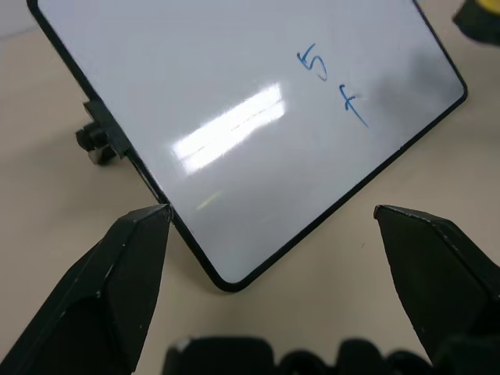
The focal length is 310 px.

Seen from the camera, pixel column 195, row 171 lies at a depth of 176 millimetres.
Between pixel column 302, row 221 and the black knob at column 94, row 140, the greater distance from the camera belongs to pixel column 302, row 221.
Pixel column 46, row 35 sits 157 millimetres from the camera.
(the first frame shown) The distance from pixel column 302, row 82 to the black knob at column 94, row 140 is 138 millimetres.
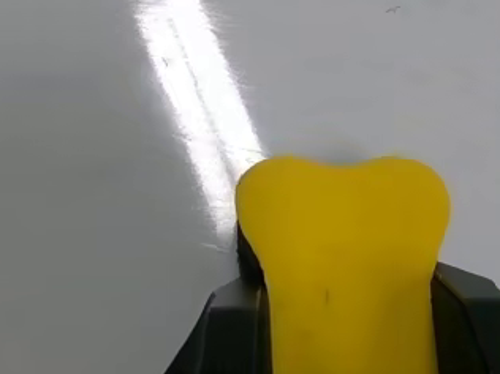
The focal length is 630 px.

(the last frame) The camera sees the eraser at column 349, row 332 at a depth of 85 millimetres.
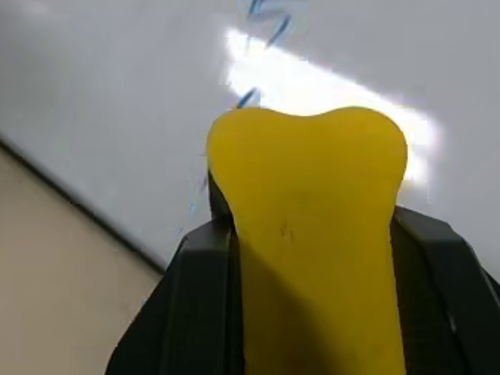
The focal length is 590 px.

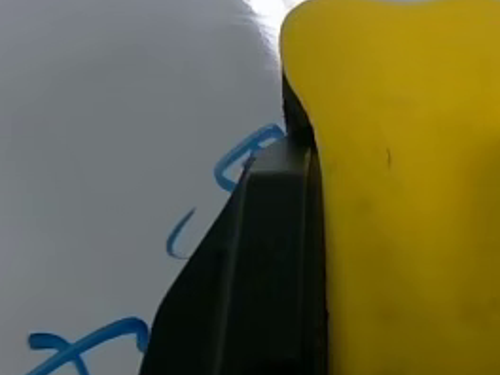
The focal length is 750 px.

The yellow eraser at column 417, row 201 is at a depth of 88 millimetres.
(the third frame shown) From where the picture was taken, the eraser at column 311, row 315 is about 89 millimetres away.
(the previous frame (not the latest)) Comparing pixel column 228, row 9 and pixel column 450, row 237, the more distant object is pixel column 228, row 9.
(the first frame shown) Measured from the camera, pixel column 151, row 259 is 84 millimetres away.
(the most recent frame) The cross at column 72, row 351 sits 130 millimetres from the camera.
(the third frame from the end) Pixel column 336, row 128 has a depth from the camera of 124 millimetres.
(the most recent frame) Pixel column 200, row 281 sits 73 millimetres from the camera.
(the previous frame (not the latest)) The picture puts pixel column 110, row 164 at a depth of 210 millimetres.
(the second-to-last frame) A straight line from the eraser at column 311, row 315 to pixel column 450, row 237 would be 23 millimetres long.
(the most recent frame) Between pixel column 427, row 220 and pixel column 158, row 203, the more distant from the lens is pixel column 158, row 203.
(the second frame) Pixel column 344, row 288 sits 89 millimetres from the camera.
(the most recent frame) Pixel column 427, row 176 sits 89 millimetres from the camera.
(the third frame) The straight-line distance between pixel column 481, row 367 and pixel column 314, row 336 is 29 millimetres.
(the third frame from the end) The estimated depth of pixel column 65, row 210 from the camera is 118 millimetres.
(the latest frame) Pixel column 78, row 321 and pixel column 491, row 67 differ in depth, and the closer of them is pixel column 491, row 67.
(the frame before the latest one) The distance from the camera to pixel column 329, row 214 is 95 millimetres.
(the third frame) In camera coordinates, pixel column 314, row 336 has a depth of 88 millimetres.
